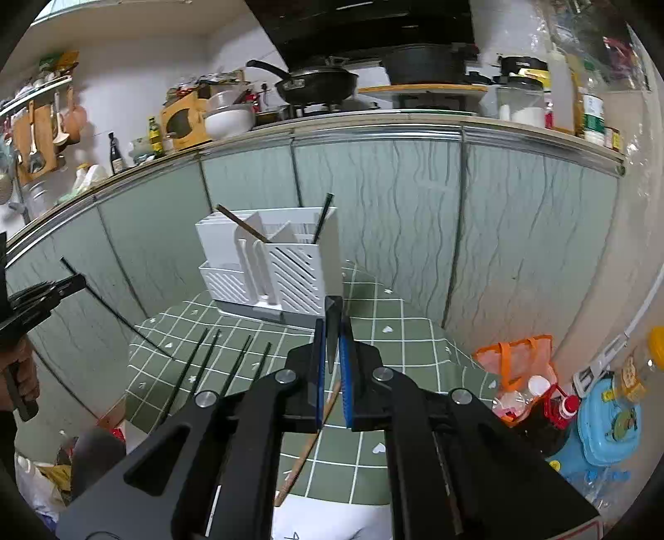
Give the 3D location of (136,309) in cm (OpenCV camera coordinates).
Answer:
(-68.2, 15.4, 70.6)

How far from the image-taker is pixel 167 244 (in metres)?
0.80

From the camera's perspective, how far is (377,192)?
61.6 cm

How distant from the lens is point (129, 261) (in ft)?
2.18

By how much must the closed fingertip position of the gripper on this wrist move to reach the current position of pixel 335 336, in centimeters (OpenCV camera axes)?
(0.2, -0.3, -1.2)

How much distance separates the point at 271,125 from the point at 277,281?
2.068 ft

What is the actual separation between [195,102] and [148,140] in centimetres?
37.6

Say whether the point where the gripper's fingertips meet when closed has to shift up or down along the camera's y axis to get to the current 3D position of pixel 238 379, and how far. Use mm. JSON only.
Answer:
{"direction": "down", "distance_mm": 132}

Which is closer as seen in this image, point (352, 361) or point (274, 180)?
point (352, 361)

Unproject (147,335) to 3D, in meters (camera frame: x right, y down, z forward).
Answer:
(-0.377, 0.145, 0.417)

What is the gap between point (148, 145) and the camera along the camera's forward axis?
100.6cm

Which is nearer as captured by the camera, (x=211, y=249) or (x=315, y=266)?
(x=315, y=266)

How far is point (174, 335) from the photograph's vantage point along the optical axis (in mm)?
420

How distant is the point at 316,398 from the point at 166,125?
1.55m

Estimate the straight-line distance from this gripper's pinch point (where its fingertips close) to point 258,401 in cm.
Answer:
6.6

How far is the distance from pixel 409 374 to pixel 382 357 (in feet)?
0.16

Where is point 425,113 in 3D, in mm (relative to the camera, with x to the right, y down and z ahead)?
(216, -341, 468)

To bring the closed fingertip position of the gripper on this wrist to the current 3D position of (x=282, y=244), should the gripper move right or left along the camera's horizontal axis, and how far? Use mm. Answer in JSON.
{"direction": "left", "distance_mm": 62}

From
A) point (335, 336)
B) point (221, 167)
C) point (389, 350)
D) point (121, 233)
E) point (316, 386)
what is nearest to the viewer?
point (316, 386)

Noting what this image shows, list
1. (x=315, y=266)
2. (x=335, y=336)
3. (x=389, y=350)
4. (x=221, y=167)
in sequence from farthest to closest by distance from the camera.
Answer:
(x=221, y=167) > (x=389, y=350) > (x=315, y=266) > (x=335, y=336)

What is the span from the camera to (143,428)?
0.25m

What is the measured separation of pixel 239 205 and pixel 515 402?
3.421 ft

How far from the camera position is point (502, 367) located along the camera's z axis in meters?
0.47

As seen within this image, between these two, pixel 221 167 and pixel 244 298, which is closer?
pixel 244 298

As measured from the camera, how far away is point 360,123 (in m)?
0.54

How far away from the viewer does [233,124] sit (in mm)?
726

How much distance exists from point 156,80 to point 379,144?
140.7 cm
